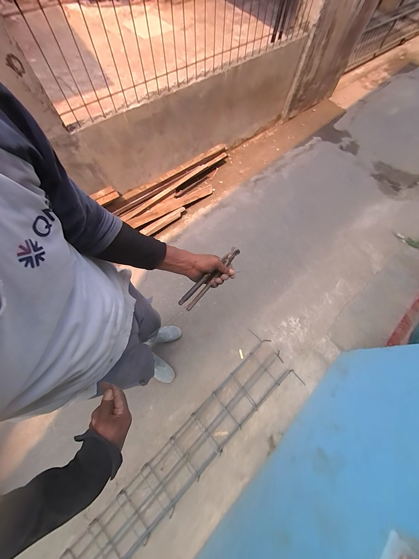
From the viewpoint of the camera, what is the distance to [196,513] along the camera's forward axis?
1034 millimetres

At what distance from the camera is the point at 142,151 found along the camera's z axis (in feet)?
4.885

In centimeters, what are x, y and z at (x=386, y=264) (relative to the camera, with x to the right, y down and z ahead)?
(136.5, -11.6, 155.1)

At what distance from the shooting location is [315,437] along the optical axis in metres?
1.010

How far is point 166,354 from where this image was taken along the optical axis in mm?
1305

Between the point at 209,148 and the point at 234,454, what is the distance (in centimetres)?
229.6

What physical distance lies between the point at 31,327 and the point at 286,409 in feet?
4.376

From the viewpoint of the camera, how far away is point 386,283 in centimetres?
147.6

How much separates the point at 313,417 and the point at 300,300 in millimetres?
714

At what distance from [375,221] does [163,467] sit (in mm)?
2313

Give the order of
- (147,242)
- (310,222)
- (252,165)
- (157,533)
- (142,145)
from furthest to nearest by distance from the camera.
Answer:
(252,165)
(310,222)
(142,145)
(157,533)
(147,242)

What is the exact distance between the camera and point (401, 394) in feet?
2.850

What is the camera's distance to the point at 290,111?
2.198m

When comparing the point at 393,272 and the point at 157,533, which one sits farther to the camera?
the point at 393,272

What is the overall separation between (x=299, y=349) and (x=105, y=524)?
4.533ft

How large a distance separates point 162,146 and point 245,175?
2.913ft

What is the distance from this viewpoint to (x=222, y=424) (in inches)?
47.20

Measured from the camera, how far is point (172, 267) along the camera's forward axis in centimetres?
50.3

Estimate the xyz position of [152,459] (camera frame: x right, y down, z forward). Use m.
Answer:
(-0.314, 0.990, 1.109)

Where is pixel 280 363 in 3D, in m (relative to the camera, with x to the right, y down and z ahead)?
(0.465, 0.547, 1.311)

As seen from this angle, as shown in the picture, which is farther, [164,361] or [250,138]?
[250,138]

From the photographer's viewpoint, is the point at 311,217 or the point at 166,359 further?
the point at 311,217

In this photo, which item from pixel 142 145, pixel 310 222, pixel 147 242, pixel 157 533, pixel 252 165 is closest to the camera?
pixel 147 242
